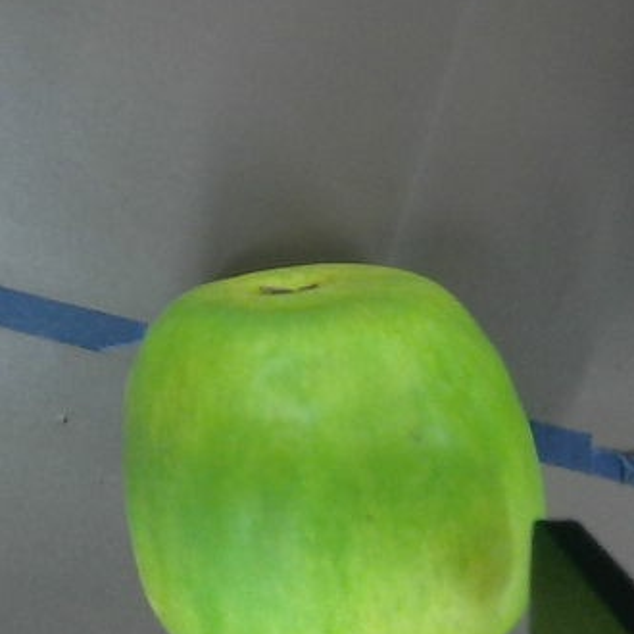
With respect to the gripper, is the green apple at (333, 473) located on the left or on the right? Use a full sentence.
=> The side of the gripper that the green apple at (333, 473) is on is the right.
